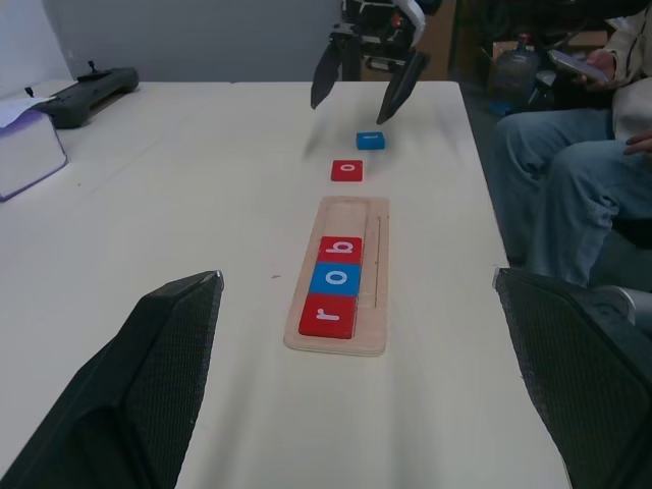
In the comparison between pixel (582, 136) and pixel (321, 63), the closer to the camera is pixel (321, 63).
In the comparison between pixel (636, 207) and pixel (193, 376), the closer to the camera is pixel (193, 376).
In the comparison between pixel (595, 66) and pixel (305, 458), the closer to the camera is pixel (305, 458).
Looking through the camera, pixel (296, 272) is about 306 mm away.
